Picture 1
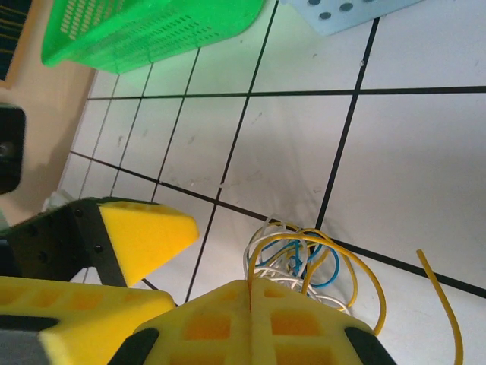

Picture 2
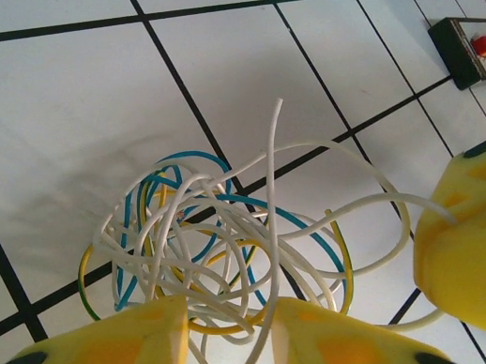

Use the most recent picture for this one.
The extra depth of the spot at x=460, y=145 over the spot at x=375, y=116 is 52 mm.
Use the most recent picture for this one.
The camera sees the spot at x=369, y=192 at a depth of 229 mm.
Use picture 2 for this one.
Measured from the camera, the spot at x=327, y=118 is 232 mm away.
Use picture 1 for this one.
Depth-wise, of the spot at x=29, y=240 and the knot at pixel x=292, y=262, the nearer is the spot at x=29, y=240.
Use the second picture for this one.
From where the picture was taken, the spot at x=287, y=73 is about 226 mm away.
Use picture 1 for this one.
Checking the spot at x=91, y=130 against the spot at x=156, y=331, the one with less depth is the spot at x=156, y=331.
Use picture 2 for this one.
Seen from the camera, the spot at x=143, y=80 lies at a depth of 168 mm.
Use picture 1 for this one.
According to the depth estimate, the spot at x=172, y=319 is 68 mm from the camera.
